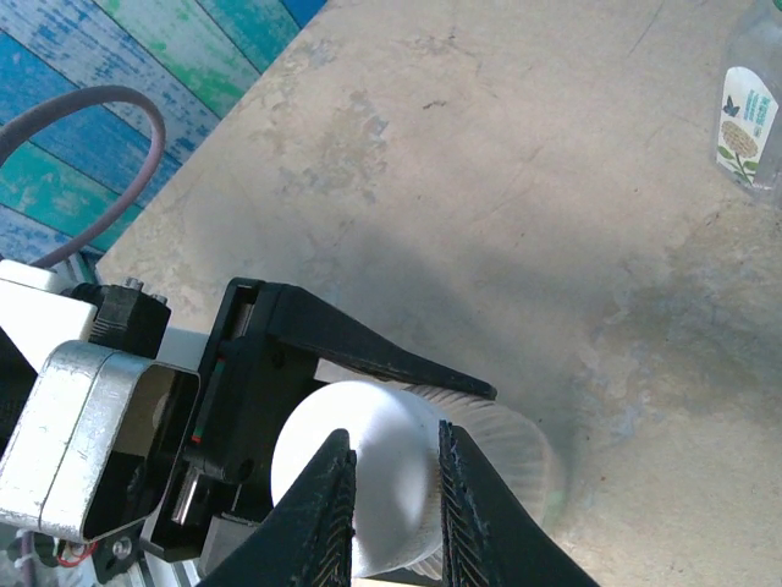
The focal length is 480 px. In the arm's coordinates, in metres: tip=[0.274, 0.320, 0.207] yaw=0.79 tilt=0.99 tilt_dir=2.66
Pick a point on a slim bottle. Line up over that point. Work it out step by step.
Slim bottle: at (748, 129)
Going straight down, the gripper lands at: (398, 453)
Gap right in the image ≈ 0.124 m
Gap up in the image ≈ 0.161 m
Image right, in the arm's axes = (cos(yaw), sin(yaw)) = (cos(0.79), sin(0.79)) = (0.704, 0.710)
Image up, in the arm's axes = (-sin(yaw), cos(yaw)) = (-0.710, 0.704)
Move = gap right · image right + gap up · image up = 0.124 · (0.704, 0.710) + 0.161 · (-0.710, 0.704) = (-0.027, 0.201) m
New position = tip + move = (0.274, 0.320) + (-0.027, 0.201) = (0.247, 0.521) m
Length of the move = √((-0.027)² + 0.201²) = 0.203 m
Lined up before the move (within 0.02 m)? 0.203 ≥ 0.02, so no
